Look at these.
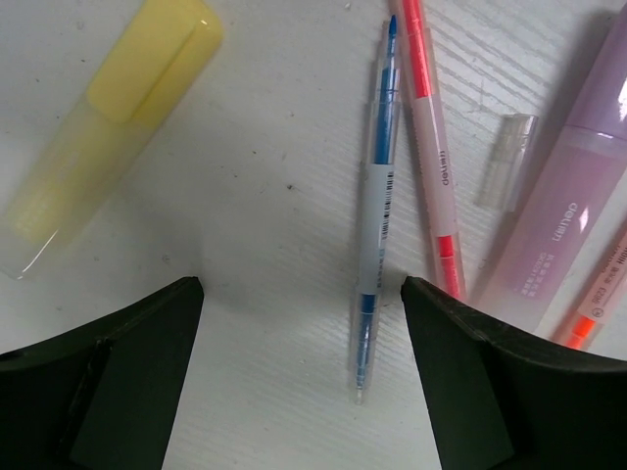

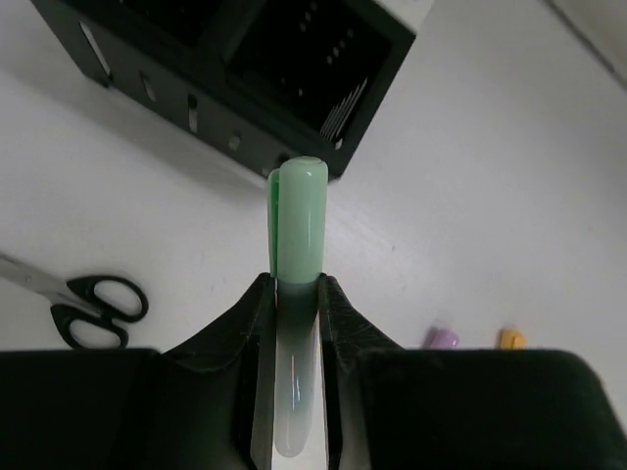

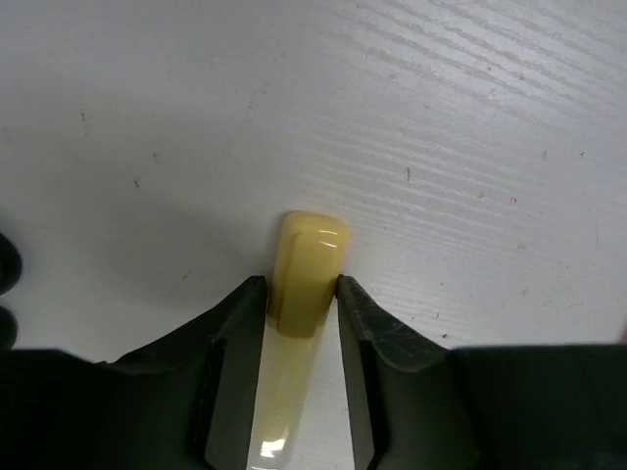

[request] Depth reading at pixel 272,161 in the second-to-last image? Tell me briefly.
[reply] Roughly 25.9cm.
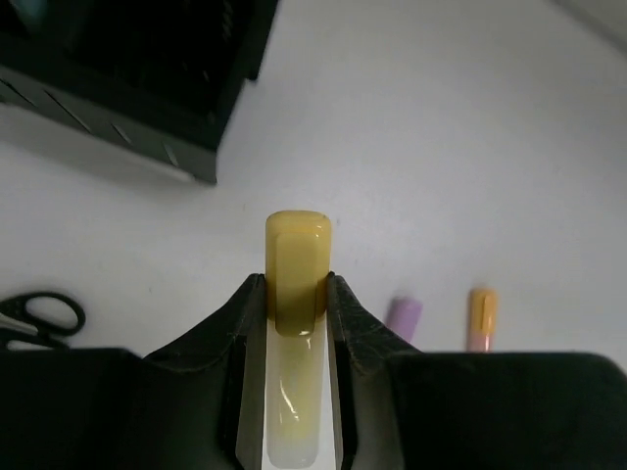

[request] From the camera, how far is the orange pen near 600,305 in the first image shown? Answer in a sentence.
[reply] That's 15.1cm.
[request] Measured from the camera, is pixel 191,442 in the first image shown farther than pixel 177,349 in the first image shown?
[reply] yes
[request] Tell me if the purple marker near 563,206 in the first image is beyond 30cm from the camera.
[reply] no
